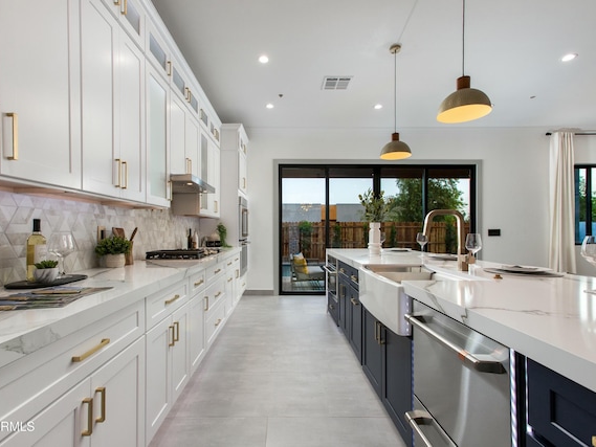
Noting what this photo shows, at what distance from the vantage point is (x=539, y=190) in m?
5.33

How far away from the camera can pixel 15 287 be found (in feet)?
3.85

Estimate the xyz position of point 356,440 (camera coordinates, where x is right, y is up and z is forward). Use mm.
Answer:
(320, -1193, 1621)

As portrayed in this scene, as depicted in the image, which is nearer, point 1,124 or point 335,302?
point 1,124

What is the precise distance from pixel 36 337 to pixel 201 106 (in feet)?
10.6

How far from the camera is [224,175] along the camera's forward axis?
4.40 meters

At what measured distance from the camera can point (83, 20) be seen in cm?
137

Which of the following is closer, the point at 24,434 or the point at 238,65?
the point at 24,434

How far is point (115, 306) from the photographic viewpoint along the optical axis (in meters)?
1.06

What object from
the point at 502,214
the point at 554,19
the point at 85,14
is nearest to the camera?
the point at 85,14

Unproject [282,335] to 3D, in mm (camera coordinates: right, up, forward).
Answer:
(-175, -1217, 3187)

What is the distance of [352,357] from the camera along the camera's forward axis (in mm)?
2659

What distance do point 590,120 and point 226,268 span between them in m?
6.33

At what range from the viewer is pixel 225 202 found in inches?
174

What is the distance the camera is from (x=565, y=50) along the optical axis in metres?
3.14

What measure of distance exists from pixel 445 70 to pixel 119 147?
3494 millimetres

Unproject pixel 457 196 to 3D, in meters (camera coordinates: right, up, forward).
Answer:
(2.95, 0.51, 5.49)

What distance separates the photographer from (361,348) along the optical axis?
2.31 m

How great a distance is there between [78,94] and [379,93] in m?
3.56

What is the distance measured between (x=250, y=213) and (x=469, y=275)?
402 cm

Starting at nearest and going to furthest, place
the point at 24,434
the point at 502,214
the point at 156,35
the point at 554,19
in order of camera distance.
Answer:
the point at 24,434
the point at 156,35
the point at 554,19
the point at 502,214

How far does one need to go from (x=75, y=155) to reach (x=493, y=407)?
72.9 inches
